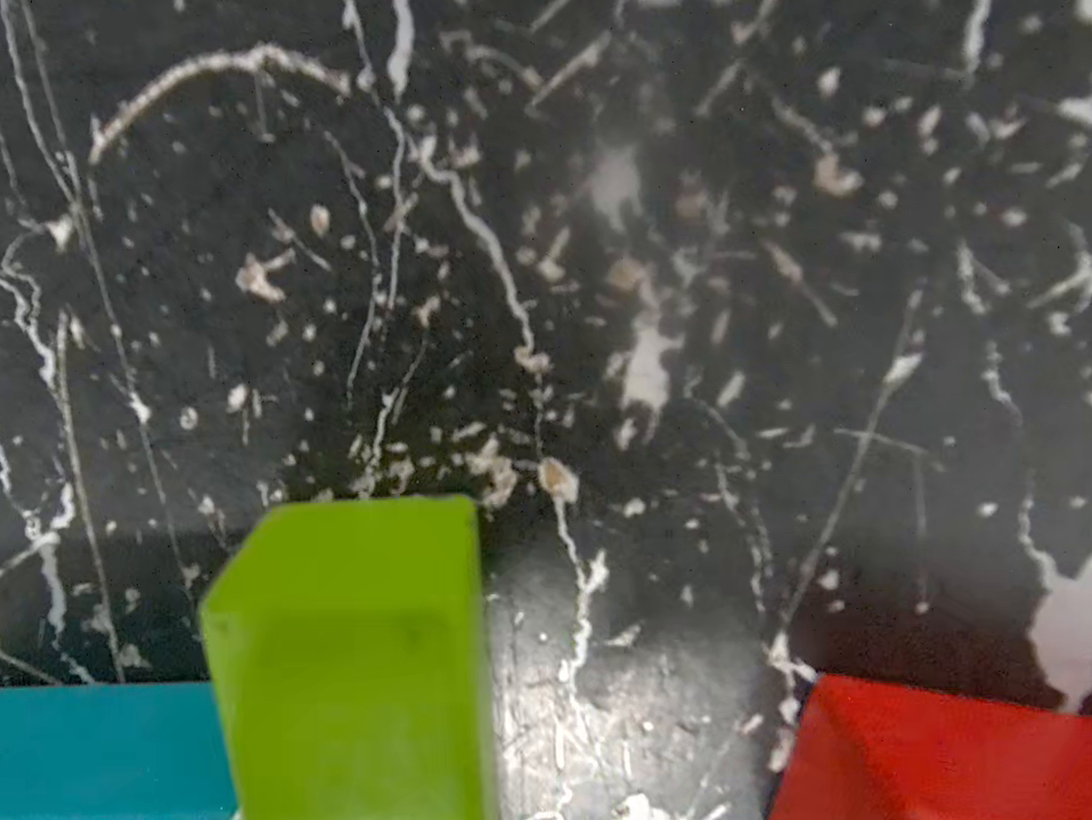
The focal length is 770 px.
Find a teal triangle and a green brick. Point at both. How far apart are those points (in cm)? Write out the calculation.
Teal triangle: at (42, 805), depth ~ 9.5 cm
Green brick: at (345, 639), depth ~ 7.9 cm
Difference across the image ~ 4.5 cm
Depth difference = 9.5 - 7.9 = 1.6 cm
Total distance = sqrt(difference across the image**2 + depth difference**2) = sqrt(4.5**2 + 1.6**2) = 4.8 cm
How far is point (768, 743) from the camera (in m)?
0.117
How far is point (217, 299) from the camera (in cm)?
10.3
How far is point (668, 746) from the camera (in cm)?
11.8
